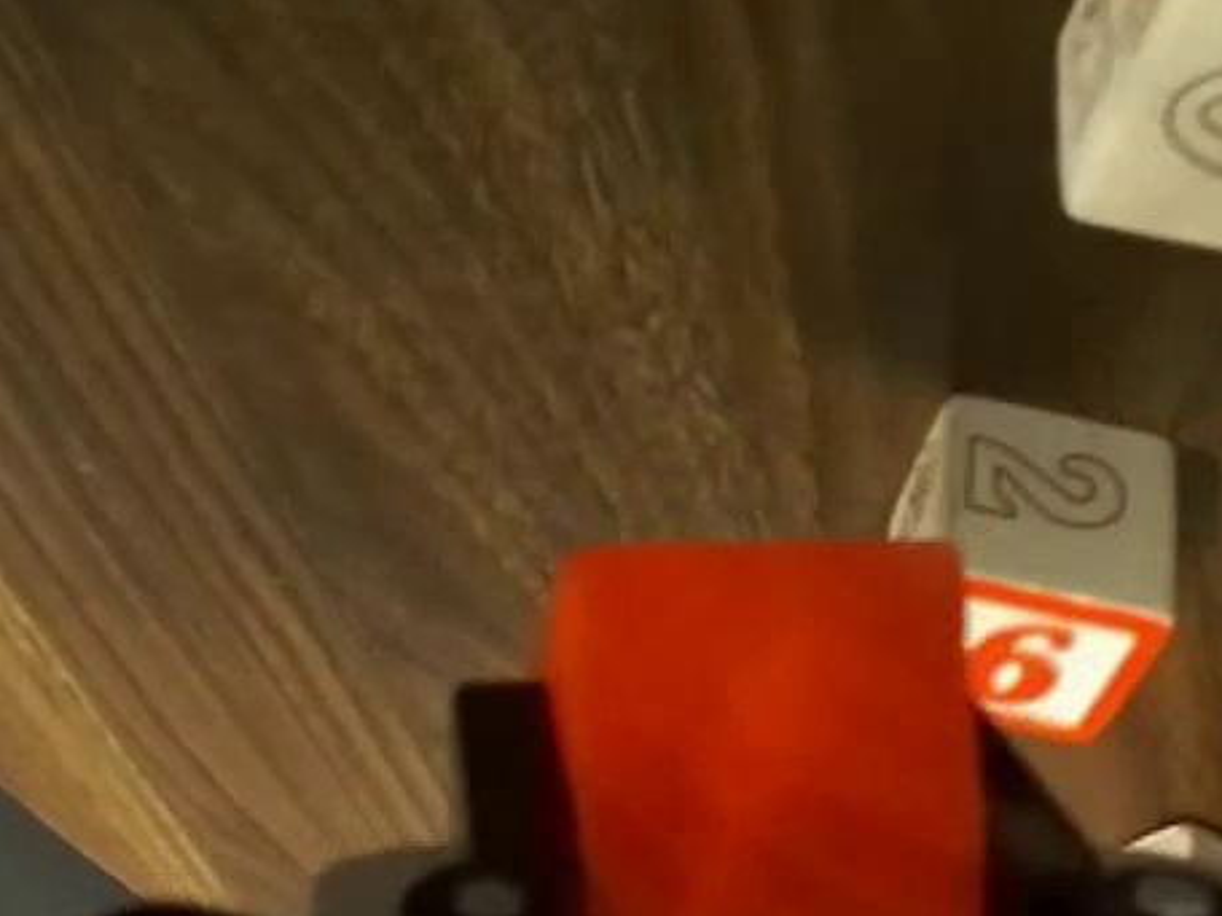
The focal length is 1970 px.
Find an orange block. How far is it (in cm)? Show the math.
Position in the image: (761, 748)
Opposite edges: (567, 791), (978, 750)
Apparent size = √((978 − 567)² + (791 − 750)²) = 413 px
Physical size ≈ 3.1 cm
Distance from the camera = focal length × physical size / apparent size = 1970 × 3.1 / 413 = 14.8 cm
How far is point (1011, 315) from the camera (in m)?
0.250
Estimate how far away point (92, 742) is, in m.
0.400
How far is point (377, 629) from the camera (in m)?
0.342
